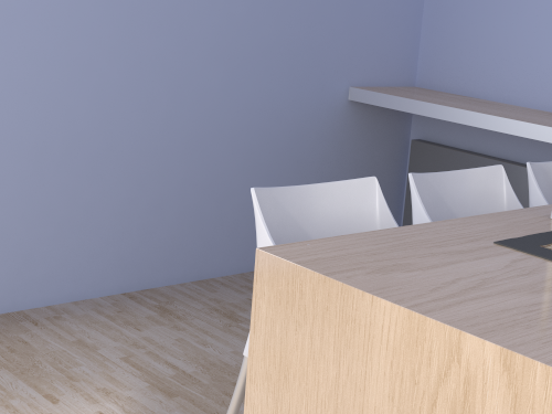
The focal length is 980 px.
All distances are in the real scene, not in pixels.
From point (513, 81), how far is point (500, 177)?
58.2 inches

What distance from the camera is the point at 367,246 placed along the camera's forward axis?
2.26 metres

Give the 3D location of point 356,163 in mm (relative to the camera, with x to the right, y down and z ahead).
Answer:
(390, -209, 4749)

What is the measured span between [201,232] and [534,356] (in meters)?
2.72

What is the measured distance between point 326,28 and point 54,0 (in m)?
1.32

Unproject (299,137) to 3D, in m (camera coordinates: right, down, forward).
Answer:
(0.11, -0.32, 4.48)

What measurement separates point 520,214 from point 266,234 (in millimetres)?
776

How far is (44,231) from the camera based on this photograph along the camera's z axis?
149 inches

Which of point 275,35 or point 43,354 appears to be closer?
point 43,354

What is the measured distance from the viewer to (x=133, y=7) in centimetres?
380

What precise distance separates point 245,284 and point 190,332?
65 centimetres

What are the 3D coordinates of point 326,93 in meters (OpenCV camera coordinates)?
(0.23, -0.53, 4.52)

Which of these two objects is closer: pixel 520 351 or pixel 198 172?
pixel 520 351

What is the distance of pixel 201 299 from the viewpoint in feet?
13.3

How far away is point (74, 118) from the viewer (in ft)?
12.3

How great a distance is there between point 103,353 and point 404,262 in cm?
159

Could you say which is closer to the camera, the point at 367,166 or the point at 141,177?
the point at 141,177

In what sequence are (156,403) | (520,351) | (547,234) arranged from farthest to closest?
(156,403) > (547,234) > (520,351)

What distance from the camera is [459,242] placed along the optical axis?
2.36 meters

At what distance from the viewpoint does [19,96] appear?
142 inches

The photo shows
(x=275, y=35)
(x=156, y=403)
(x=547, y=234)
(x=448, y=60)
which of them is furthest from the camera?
(x=448, y=60)

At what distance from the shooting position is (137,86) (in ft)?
12.8

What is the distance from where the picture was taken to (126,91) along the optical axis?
387cm
